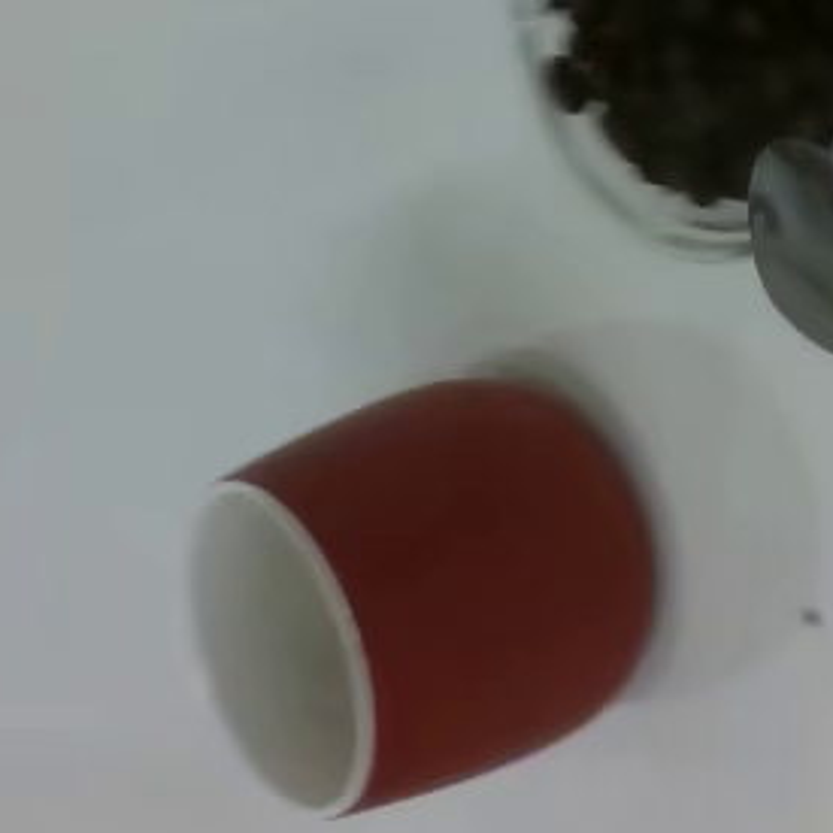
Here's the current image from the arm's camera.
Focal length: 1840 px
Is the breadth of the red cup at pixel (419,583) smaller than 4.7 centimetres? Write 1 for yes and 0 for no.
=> 0
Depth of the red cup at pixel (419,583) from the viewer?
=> 0.397 metres or so.
